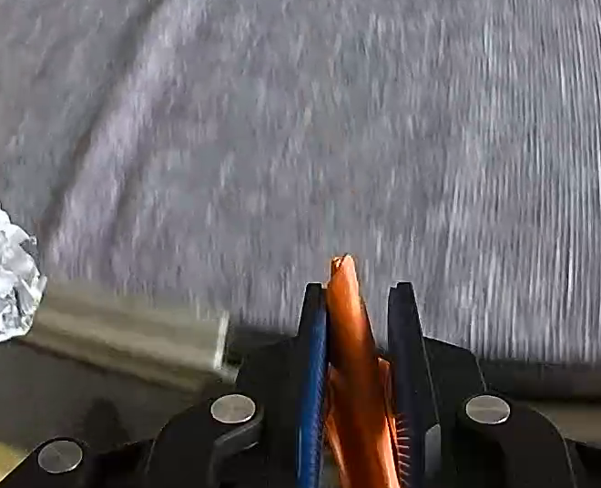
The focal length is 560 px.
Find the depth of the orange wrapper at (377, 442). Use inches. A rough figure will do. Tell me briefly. Somewhere near 4 in.
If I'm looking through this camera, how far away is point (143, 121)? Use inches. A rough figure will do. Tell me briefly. The camera is 12 in from point (143, 121).
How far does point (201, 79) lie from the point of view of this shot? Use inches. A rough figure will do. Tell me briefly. Point (201, 79) sits about 12 in away.
